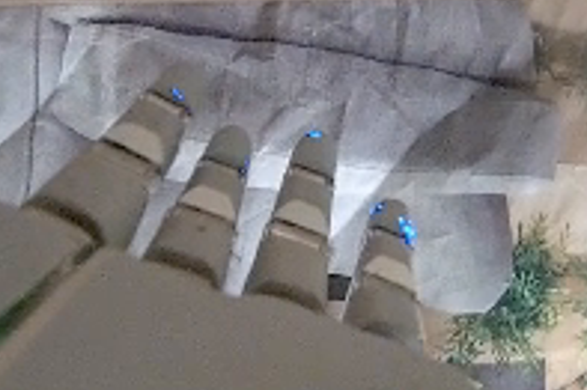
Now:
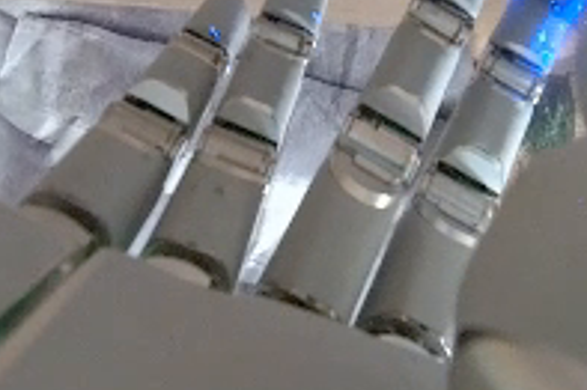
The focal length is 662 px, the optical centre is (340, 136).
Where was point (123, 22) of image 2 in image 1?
[172, 19]
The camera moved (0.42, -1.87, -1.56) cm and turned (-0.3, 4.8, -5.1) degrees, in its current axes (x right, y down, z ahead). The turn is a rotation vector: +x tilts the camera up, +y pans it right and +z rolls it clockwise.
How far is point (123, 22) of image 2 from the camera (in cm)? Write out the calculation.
Same point in image 1: (172, 19)
Lens distortion: small, but non-square pixels can throw off triangulation
Depth by eye ≈ 56.0 cm
